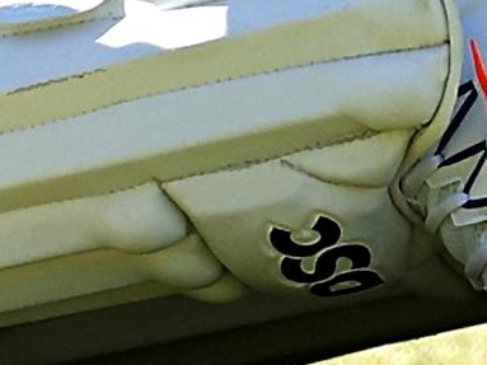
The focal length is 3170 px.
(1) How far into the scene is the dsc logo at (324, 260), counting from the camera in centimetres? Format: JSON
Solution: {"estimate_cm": 115.4}
